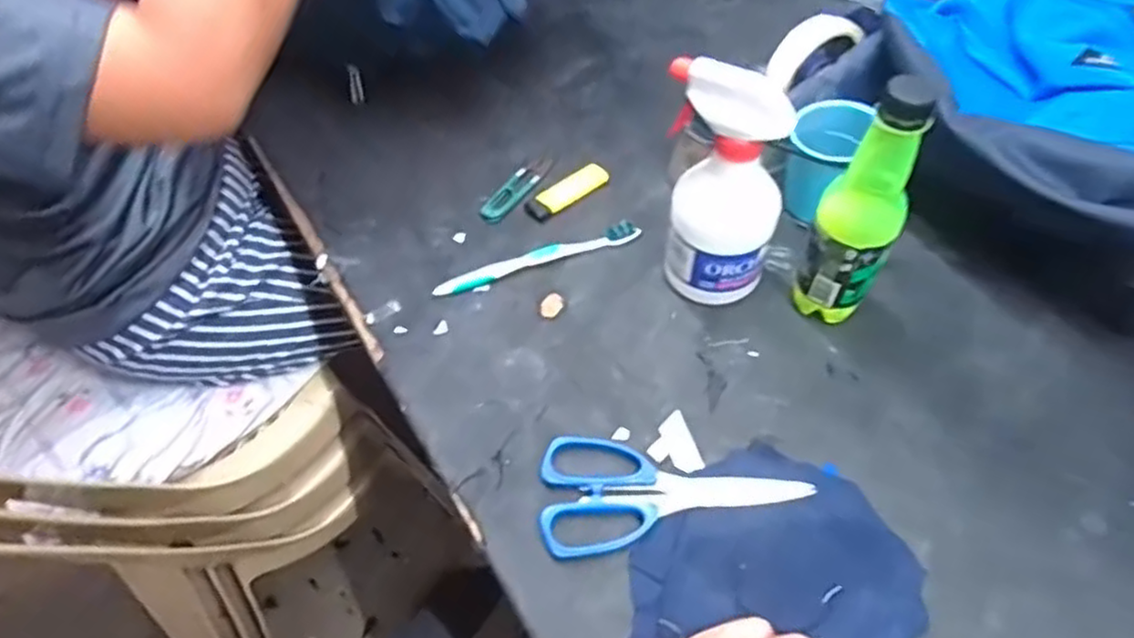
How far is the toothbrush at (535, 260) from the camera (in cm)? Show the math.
Edges: (431, 294), (638, 227)
Real size across the line of sight ≈ 18.3 cm
Size in the image = √((638 - 431)² + (294 - 227)²) = 218 px
Focal length ≈ 700 px
Distance = focal length × real size / size in the image = 700 × 18.3 / 218 = 58.8 cm
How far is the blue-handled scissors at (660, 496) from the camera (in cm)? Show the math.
Edges: (550, 485), (815, 485)
Real size across the line of sight ≈ 18.0 cm
Size in the image = 815 - 550 = 265 px
Distance = focal length × real size / size in the image = 700 × 18.0 / 265 = 47.5 cm
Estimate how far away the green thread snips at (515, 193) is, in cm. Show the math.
Edges: (483, 219), (549, 157)
Real size across the line of sight ≈ 8.3 cm
Size in the image = √((549 - 483)² + (219 - 157)²) = 91 px
Distance = focal length × real size / size in the image = 700 × 8.3 / 91 = 63.8 cm
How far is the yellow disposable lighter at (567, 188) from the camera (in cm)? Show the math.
Edges: (529, 214), (604, 169)
Real size across the line of sight ≈ 8.0 cm
Size in the image = √((604 - 529)² + (214 - 169)²) = 87 px
Distance = focal length × real size / size in the image = 700 × 8.0 / 87 = 64.4 cm
